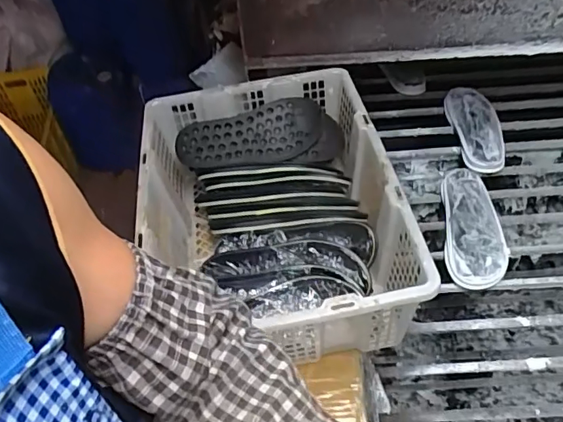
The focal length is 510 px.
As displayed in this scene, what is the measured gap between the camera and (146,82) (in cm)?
183.2

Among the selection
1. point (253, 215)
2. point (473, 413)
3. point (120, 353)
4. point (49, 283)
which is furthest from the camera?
point (253, 215)

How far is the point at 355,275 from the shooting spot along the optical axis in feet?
2.356

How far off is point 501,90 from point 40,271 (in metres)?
1.174

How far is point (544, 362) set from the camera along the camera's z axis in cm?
71.8

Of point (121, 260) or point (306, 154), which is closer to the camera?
point (121, 260)

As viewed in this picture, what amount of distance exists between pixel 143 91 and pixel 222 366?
1.664 metres

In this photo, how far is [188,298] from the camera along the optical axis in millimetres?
367

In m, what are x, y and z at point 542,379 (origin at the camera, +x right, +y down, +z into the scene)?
(0.544, 0.352, 1.058)

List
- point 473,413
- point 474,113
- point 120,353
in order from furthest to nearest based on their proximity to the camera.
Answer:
point 474,113 > point 473,413 > point 120,353

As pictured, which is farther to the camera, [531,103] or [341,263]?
[531,103]

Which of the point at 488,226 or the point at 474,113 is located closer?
the point at 488,226

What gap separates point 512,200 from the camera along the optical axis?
3.601 feet

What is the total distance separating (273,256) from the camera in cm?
74.0

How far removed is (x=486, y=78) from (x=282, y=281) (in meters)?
0.803

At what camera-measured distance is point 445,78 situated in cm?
120.7

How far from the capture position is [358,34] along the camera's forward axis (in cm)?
87.7

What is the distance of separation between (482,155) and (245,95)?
468 mm

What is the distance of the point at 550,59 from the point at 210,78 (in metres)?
0.782

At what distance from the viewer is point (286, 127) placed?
850 mm

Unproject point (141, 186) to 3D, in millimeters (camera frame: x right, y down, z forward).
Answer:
(-198, -34, 727)

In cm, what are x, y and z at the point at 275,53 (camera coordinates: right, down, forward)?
(-1.1, -27.7, 89.7)

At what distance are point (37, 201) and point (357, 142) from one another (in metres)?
0.604
